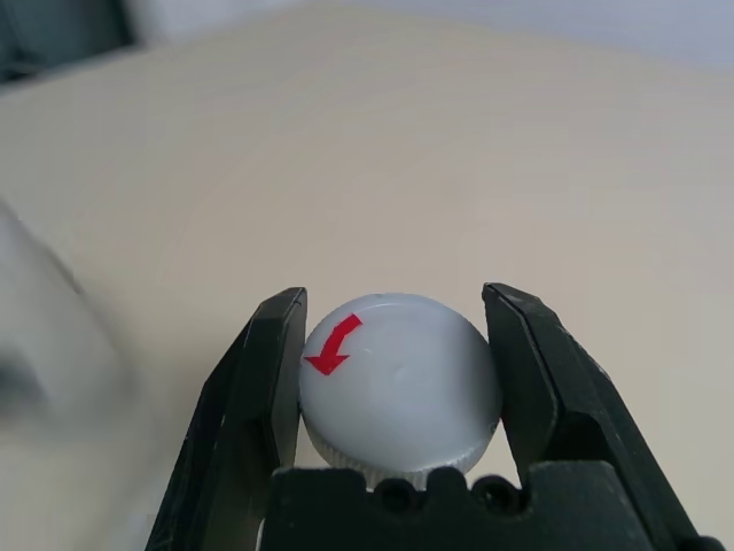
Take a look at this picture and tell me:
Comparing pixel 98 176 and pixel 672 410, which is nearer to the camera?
pixel 672 410

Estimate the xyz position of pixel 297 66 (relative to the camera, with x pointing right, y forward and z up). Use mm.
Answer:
(-101, 723, 332)

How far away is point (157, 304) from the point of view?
0.331m

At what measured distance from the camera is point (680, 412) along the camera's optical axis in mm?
270

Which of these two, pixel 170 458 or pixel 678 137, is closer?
pixel 170 458

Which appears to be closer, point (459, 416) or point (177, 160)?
point (459, 416)

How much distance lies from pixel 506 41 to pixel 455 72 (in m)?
0.206

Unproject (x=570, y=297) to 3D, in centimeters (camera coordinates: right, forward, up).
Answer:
(15.8, 34.0, -1.8)

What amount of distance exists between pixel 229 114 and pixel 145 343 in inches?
14.77

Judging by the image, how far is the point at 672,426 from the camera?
26.4cm

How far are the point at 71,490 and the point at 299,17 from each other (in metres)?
0.979

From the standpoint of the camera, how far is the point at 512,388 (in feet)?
0.334

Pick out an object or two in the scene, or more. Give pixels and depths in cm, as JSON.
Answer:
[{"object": "cap", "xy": [396, 396], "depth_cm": 10.0}]

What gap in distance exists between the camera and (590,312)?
0.329m

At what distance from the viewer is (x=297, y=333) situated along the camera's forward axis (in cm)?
11.0

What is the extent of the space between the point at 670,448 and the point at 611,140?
1.305 feet

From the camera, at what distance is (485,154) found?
503 mm

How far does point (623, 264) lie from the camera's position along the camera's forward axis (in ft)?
1.209
